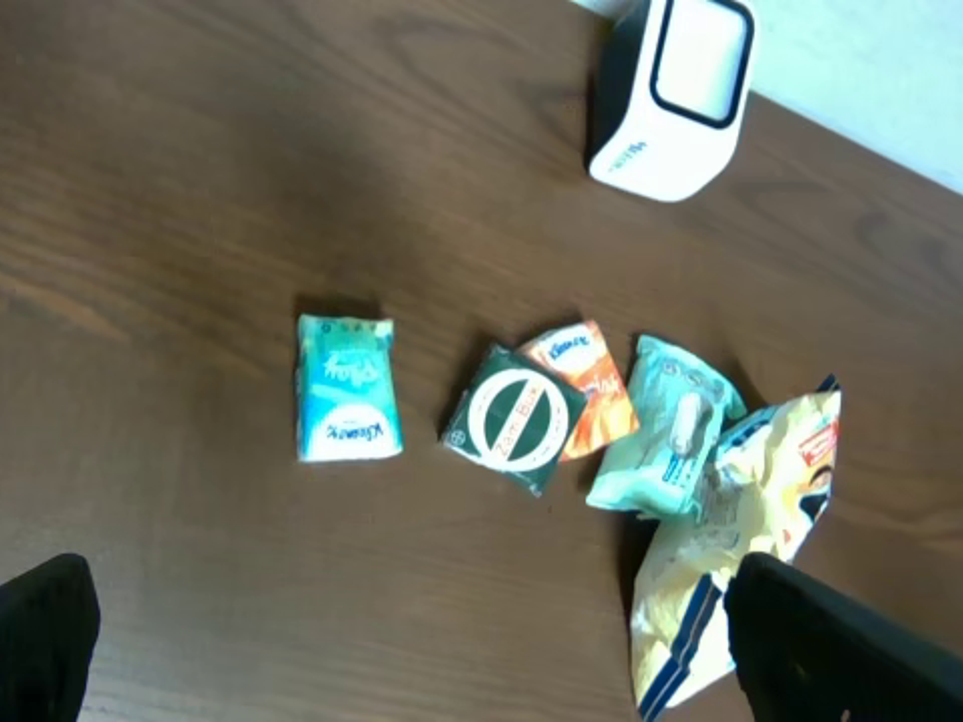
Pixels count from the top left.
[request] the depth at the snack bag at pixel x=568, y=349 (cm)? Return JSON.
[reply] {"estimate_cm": 38.8}
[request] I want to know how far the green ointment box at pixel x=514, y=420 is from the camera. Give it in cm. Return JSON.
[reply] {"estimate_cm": 35.6}
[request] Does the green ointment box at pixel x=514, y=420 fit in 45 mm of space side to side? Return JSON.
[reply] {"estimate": false}
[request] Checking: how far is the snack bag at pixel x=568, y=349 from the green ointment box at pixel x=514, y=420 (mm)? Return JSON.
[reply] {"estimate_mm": 63}
